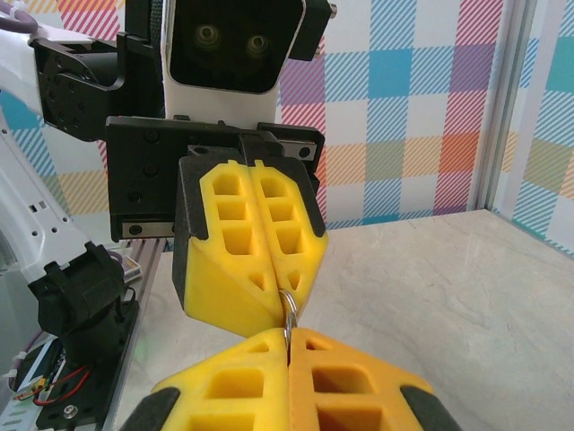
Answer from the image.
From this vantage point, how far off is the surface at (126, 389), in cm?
41.0
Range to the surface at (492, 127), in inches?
29.6
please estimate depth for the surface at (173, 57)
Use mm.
129
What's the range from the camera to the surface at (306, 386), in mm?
65
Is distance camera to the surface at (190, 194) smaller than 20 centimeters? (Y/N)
Y
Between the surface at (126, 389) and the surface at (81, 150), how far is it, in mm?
445
